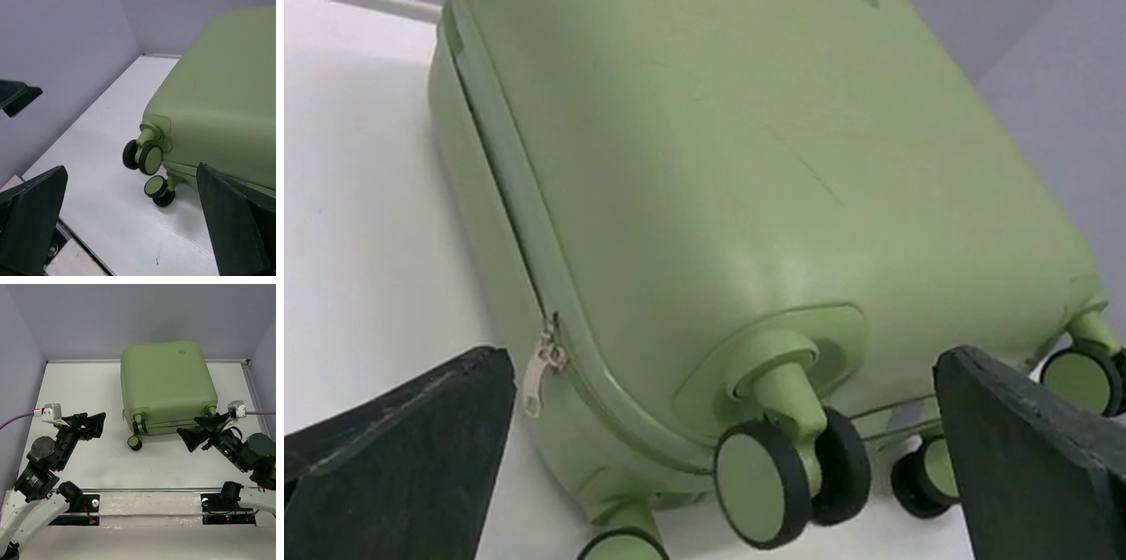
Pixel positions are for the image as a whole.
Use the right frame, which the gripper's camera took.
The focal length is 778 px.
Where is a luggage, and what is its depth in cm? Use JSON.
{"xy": [712, 121], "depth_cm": 38.2}
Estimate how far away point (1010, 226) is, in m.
0.48
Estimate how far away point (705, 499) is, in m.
0.50
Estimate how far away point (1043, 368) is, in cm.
53.6
